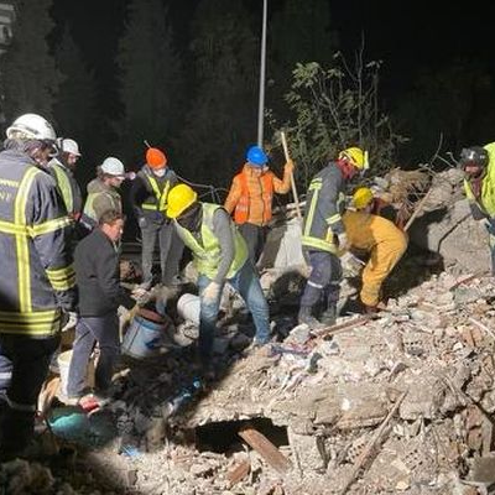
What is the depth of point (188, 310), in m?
7.061
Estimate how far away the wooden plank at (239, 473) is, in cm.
509.2
